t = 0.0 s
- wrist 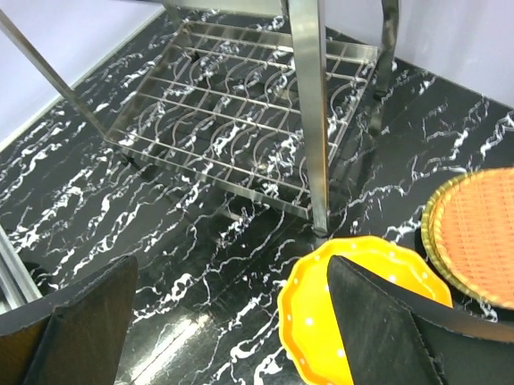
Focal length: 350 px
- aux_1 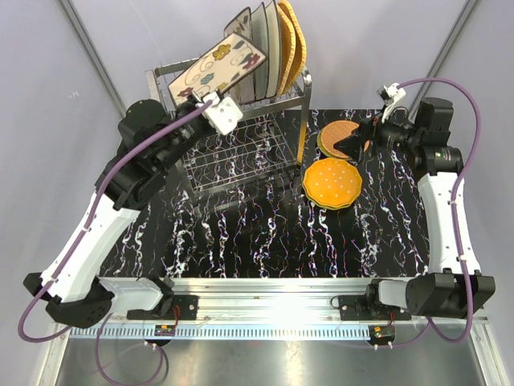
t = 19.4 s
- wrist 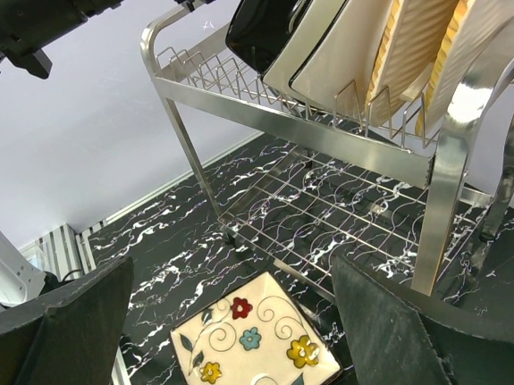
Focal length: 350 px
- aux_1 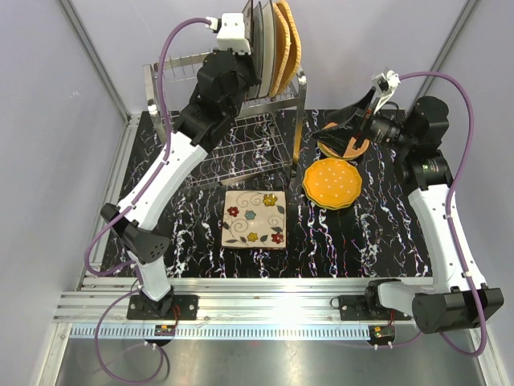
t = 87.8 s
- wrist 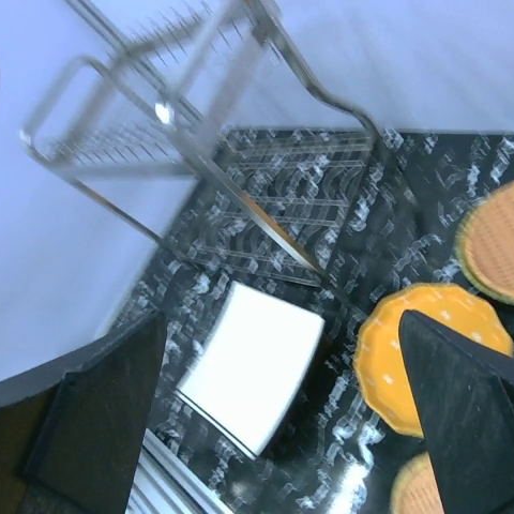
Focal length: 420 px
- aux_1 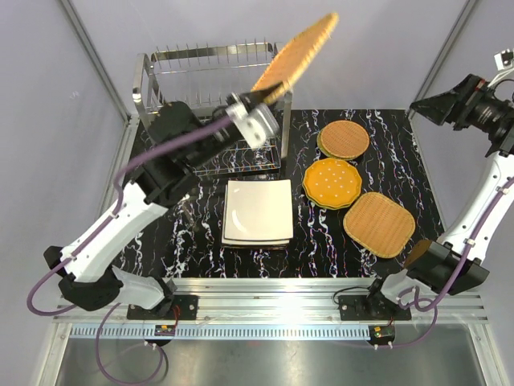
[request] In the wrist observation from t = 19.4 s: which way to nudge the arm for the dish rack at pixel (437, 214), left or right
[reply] I'd say right.
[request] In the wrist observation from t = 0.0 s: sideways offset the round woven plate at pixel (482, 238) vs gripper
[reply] It comes to 30.1 centimetres right.
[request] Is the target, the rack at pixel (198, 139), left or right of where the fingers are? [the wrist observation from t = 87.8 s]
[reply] It's left for the rack at pixel (198, 139).
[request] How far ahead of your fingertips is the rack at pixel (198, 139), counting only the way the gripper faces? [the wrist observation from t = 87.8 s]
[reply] Estimated 27.8 centimetres.
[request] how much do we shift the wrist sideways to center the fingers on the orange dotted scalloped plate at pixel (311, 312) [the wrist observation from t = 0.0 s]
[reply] Probably 9.7 centimetres right.
